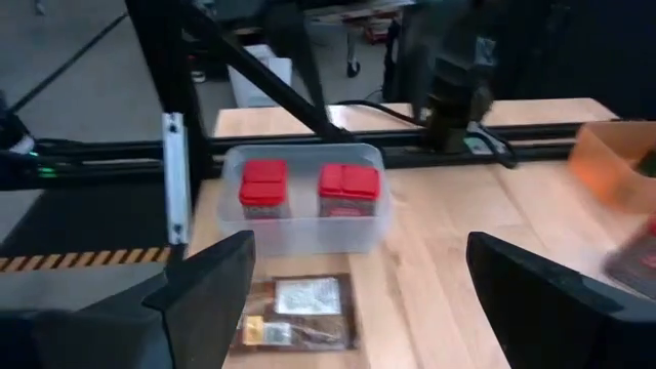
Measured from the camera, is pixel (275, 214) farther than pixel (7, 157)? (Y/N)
N
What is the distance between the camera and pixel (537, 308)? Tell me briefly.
7.5 cm or so.
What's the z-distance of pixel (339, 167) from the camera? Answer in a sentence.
Pixel (339, 167) sits about 36.0 cm away.
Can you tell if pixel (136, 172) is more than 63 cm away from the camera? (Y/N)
N
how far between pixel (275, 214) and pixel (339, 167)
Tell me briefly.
About 8.5 cm, straight-line.
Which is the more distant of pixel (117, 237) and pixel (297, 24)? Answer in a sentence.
The farther one is pixel (117, 237).
